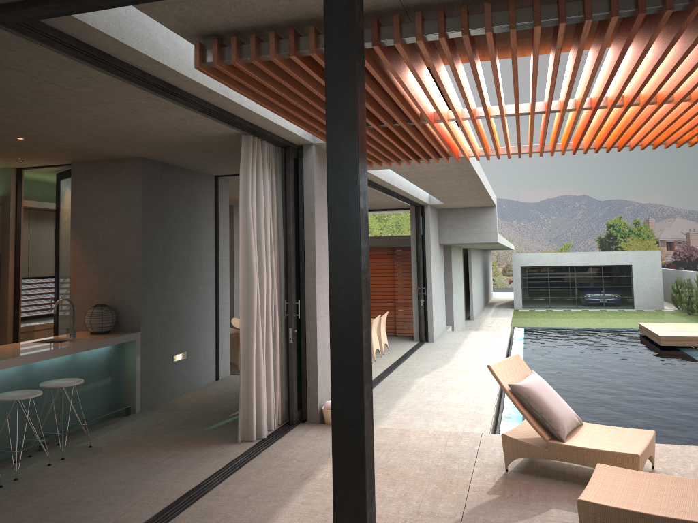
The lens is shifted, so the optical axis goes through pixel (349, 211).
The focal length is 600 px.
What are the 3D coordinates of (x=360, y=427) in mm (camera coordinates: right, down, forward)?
(42, 757, 2106)

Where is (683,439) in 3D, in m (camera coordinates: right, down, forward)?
(3.61, 2.47, 6.50)

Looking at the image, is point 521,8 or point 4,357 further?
point 4,357

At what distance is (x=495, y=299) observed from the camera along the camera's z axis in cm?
3716

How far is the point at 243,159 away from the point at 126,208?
2080 millimetres

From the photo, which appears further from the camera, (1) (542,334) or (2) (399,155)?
(1) (542,334)

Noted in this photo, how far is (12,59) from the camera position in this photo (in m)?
3.67

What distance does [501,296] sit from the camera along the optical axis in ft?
129

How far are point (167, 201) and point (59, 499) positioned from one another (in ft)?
12.9

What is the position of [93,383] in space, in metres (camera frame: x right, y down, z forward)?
(-2.72, 1.84, 6.42)

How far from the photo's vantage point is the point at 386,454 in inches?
207

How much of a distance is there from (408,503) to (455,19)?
3.24 m

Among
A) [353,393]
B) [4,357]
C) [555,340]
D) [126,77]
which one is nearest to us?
[353,393]

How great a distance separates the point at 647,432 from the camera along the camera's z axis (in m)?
4.79

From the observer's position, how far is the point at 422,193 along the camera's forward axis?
44.4 feet

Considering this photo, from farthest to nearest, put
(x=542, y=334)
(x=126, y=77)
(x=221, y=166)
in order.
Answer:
(x=542, y=334) → (x=221, y=166) → (x=126, y=77)

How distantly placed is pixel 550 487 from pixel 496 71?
3.07m

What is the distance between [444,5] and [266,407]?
430cm

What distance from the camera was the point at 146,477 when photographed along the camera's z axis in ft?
15.7

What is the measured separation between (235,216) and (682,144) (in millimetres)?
9619

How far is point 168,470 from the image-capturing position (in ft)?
16.1

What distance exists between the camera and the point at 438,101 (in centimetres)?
435

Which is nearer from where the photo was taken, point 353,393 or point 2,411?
point 353,393
